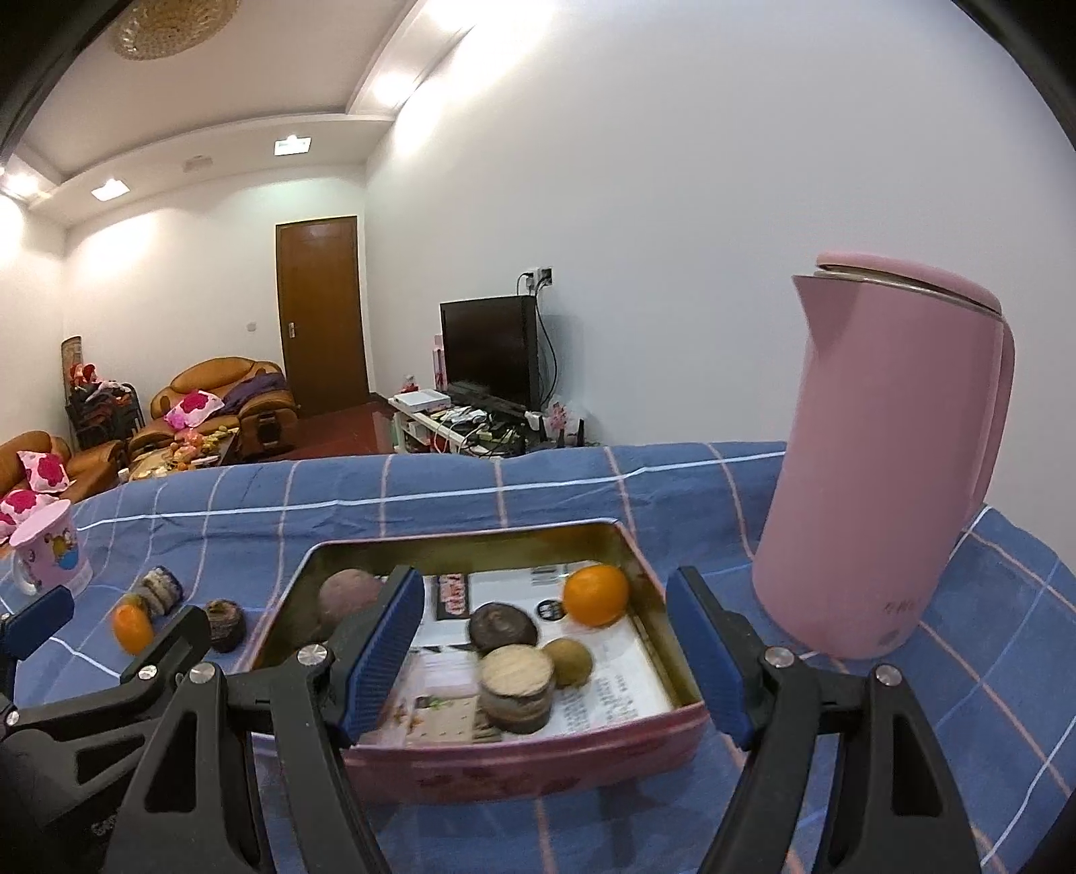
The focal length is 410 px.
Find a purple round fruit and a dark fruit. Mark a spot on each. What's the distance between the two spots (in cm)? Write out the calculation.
Purple round fruit: at (347, 596), depth ≈ 18.9 cm
Dark fruit: at (502, 627), depth ≈ 20.2 cm
Gap in the image plane ≈ 8.1 cm
Depth gap = 20.2 - 18.9 = 1.3 cm
Distance = √(gap in the image plane² + depth gap²) = √(8.1² + 1.3²) = 8.2 cm
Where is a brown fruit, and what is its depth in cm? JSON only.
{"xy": [569, 663], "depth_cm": 18.2}
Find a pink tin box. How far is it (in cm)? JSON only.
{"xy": [539, 760], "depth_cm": 11.8}
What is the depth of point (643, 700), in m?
0.175
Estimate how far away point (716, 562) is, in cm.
27.8
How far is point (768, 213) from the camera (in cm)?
79.5
